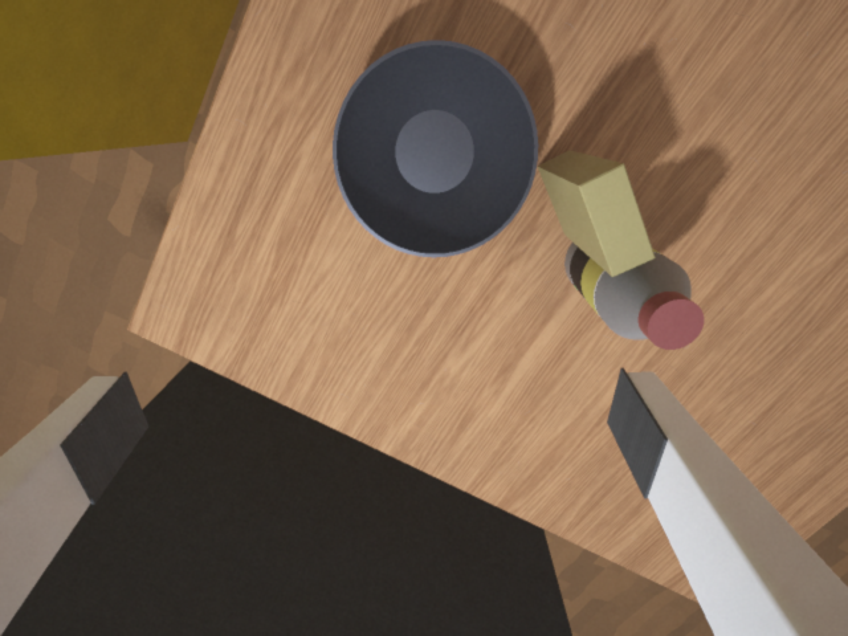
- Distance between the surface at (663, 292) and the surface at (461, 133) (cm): 17.4
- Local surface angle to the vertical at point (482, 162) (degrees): 45
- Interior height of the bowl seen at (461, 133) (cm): 4.6
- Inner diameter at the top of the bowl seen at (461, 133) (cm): 12.4
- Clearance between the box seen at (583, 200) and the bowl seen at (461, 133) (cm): 1.1
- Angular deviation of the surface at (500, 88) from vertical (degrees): 29
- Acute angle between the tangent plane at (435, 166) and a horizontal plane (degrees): 0
